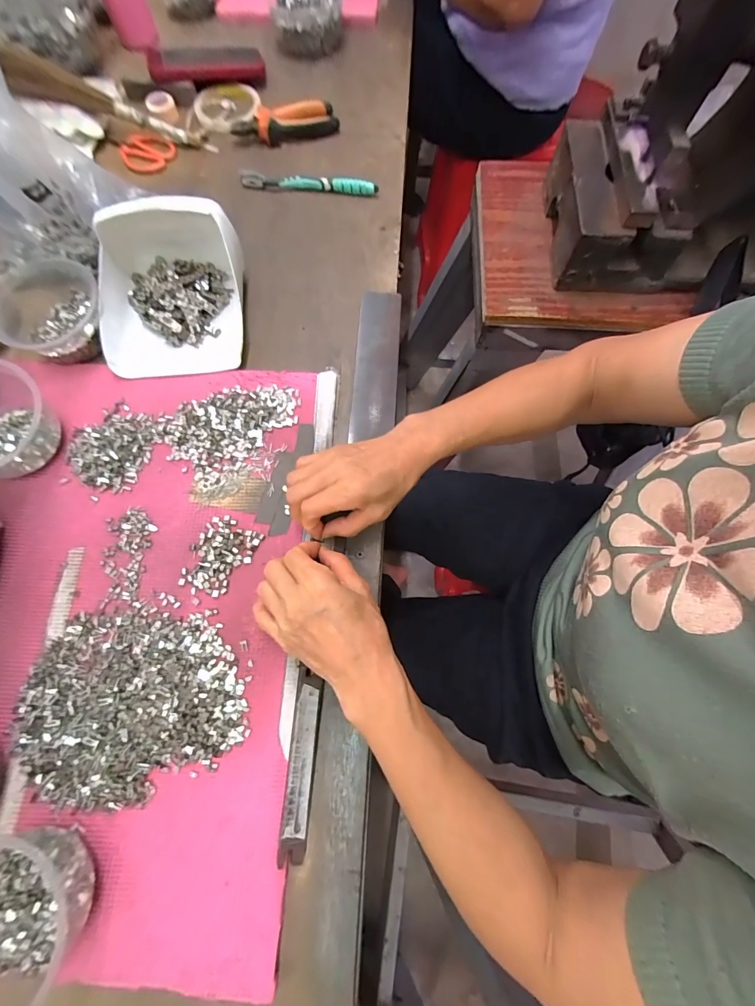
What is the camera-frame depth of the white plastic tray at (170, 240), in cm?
42.2
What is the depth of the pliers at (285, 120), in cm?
55.6
